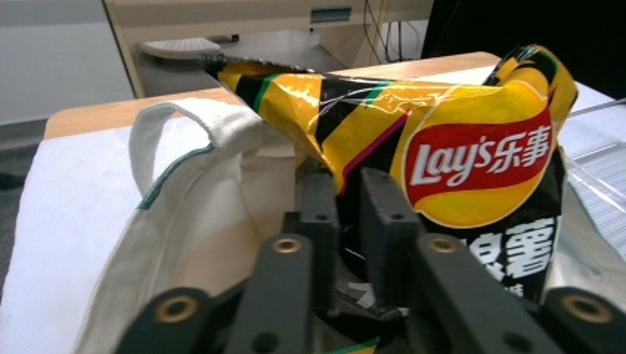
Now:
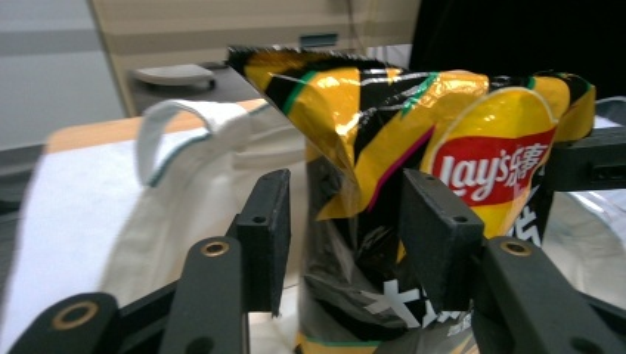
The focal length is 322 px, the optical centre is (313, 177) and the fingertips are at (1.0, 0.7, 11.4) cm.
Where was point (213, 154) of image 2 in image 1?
[216, 160]
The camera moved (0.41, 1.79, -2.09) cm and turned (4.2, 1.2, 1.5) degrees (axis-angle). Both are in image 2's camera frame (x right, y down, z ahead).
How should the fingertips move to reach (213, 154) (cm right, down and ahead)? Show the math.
In image 1: (216, 160)
Lens distortion: small
With the camera's turn undone = (216, 160) rotated by (-4.2, -1.2, -1.5) degrees = (209, 186)
Disparity in y = 186 - 154 = 32 px
Pixels from centre = 186 - 177 = 9 px
Depth = (focal length × move down - pixels from centre × move ahead) / disparity = (322 × 1.79 - 9 × (-2.09)) / 32 = (576.38 - (-18.81)) / 32 = 595.19 / 32 = 18.6 cm
Right of the camera = (x - centre x) × depth / focal length = (213 - 313) × 18.6 / 322 = -5.8 cm
Down from the camera = (y - centre y) × depth / focal length = (154 - 177) × 18.6 / 322 = -1.3 cm
Offset = (right, down, depth) - fingertips = (-5.8, -1.3, 18.6) - (1.0, 0.7, 11.4) = (-6.8, -2.0, 7.2) cm
If I closed now, would that point be between the fingertips? no
